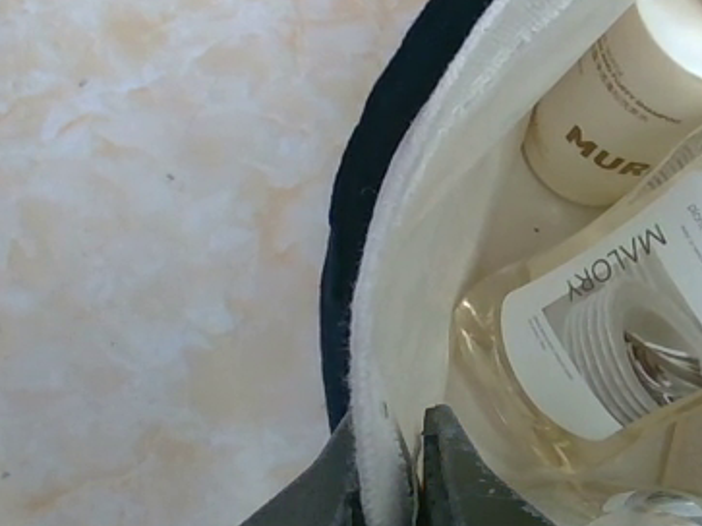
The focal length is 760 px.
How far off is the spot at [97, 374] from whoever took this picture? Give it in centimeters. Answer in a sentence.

The spot at [97, 374] sits 32.7 cm from the camera.

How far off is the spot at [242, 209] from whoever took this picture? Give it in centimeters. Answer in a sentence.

The spot at [242, 209] sits 34.8 cm from the camera.

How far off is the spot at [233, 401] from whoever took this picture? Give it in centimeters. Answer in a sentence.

The spot at [233, 401] sits 32.7 cm from the camera.

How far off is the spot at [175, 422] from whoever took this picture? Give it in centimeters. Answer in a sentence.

The spot at [175, 422] sits 32.4 cm from the camera.

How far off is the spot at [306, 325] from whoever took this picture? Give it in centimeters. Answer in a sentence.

The spot at [306, 325] sits 33.7 cm from the camera.

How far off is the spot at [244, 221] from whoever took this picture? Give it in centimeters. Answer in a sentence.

The spot at [244, 221] sits 34.7 cm from the camera.

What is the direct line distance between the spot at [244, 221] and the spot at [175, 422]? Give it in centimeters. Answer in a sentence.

The spot at [175, 422] lies at a distance from the spot at [244, 221] of about 9.4 cm.

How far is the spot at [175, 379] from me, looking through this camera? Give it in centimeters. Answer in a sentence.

The estimated depth of the spot at [175, 379] from the camera is 32.8 cm.

